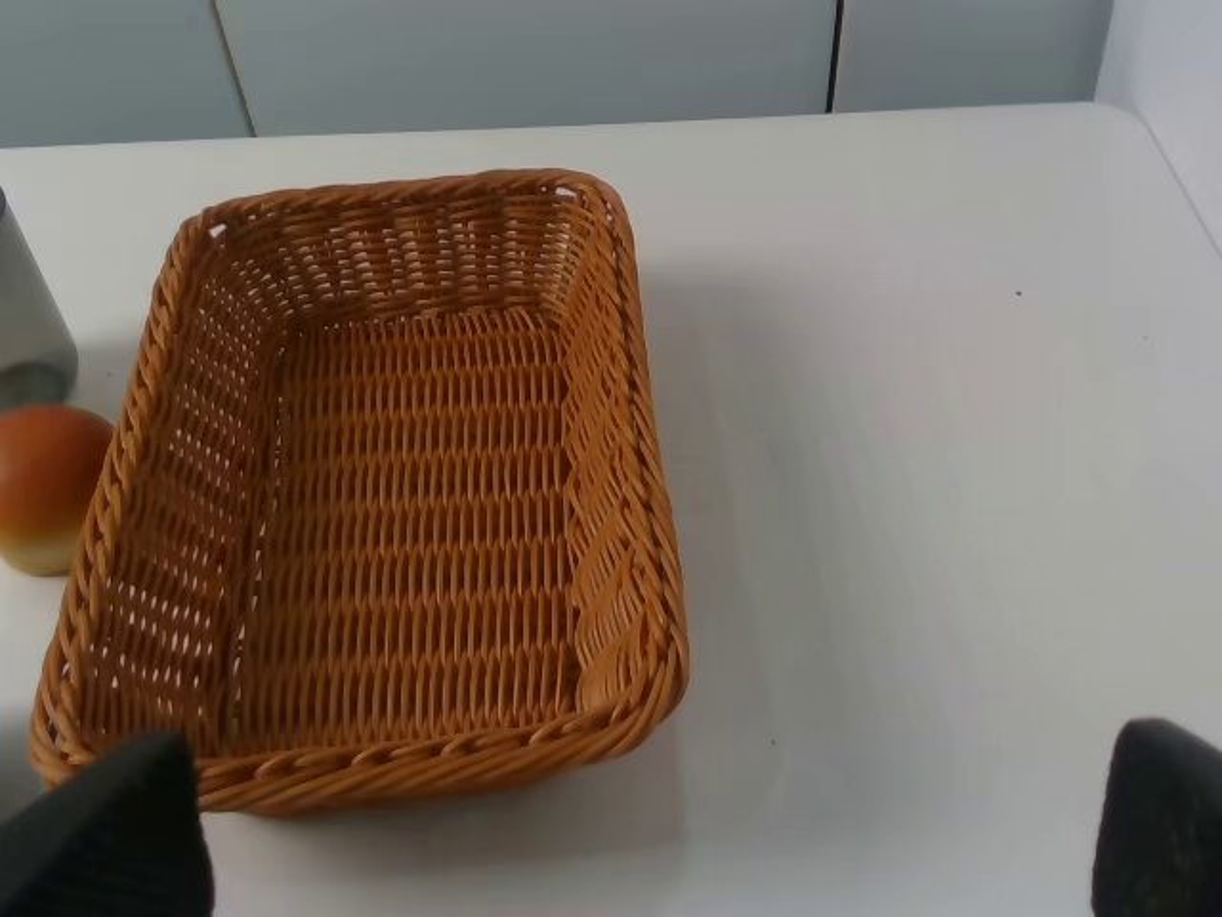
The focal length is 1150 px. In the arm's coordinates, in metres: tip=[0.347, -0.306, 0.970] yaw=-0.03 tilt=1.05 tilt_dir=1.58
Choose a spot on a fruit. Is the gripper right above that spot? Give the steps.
Fruit: at (42, 484)
Where the gripper would land: below the picture
Gap right in the picture ≈ -0.236 m
Gap up in the picture ≈ 0.216 m
Picture right, in the arm's axes = (cos(yaw), sin(yaw)) = (cos(-0.03), sin(-0.03)) = (1.000, -0.030)
Picture up, in the arm's axes = (-sin(yaw), cos(yaw)) = (0.030, 1.000)
Move = gap right × picture right + gap up × picture up = -0.236 × (1.000, -0.030) + 0.216 × (0.030, 1.000) = (-0.230, 0.223) m
Goal = tip + move = (0.347, -0.306) + (-0.230, 0.223) = (0.117, -0.083) m
Length of the move = √((-0.230)² + 0.223²) = 0.320 m
Lined up (within 0.02 m)? 0.320 ≥ 0.02, so no
